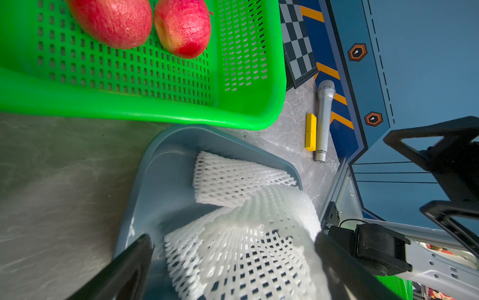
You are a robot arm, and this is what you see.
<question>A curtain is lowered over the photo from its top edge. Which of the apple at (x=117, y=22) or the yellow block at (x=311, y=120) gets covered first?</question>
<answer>the apple</answer>
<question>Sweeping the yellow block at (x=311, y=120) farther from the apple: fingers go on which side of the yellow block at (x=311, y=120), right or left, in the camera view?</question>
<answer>left</answer>
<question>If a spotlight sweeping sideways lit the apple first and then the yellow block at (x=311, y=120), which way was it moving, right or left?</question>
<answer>right</answer>
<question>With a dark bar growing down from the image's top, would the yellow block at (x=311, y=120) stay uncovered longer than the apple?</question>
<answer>yes</answer>
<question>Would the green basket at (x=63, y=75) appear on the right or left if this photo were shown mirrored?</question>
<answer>right</answer>
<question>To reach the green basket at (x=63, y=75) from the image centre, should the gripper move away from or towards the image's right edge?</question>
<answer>away from</answer>
